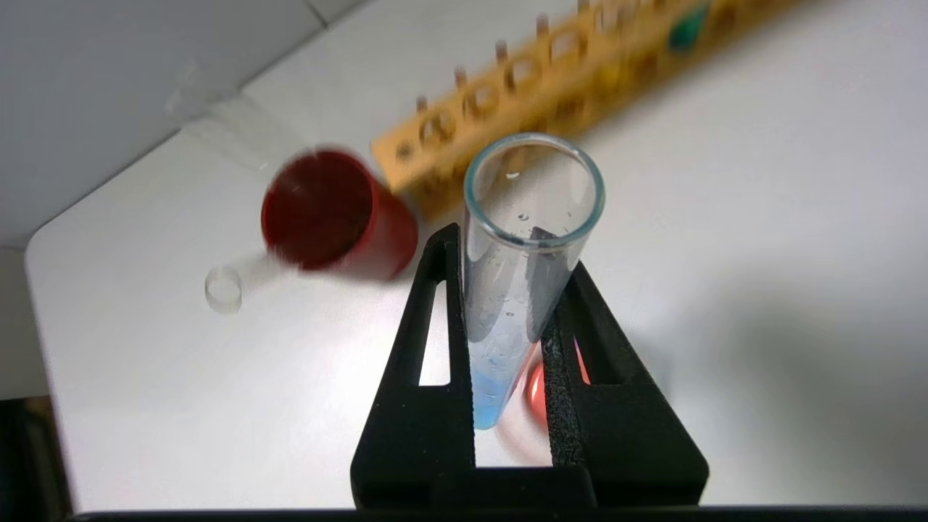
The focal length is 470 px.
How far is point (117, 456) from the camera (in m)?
0.410
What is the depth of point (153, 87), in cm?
39.9
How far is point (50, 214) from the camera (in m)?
0.476
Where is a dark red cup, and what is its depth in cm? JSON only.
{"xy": [339, 227], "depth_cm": 34.7}
